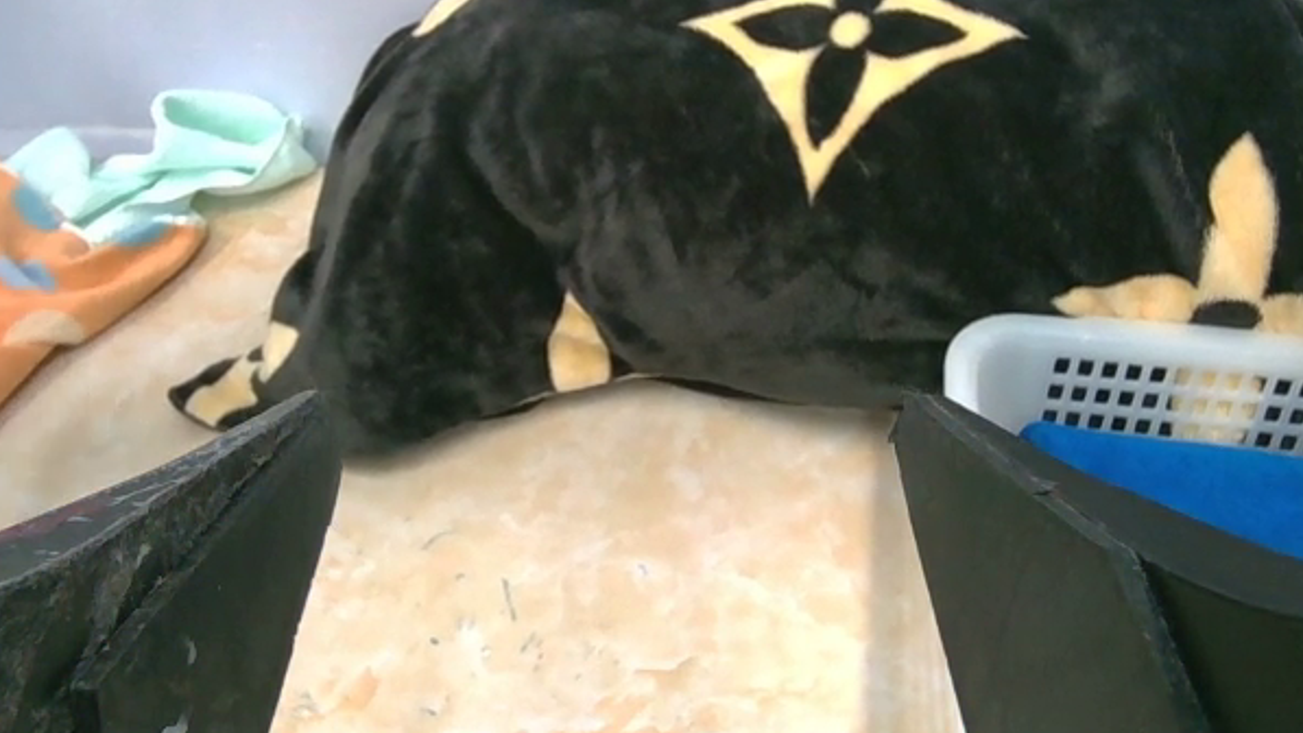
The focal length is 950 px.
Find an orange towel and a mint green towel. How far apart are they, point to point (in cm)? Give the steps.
Orange towel: at (9, 289), depth ≈ 62.2 cm
Mint green towel: at (228, 151), depth ≈ 73.8 cm
Offset in the image plane ≈ 14.3 cm
Depth offset = 73.8 − 62.2 = 11.6 cm
Straight-line distance = √(offset in the image plane² + depth offset²) = √(14.3² + 11.6²) = 18.4 cm
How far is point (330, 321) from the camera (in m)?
0.49
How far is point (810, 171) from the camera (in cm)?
43.9
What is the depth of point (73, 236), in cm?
67.6
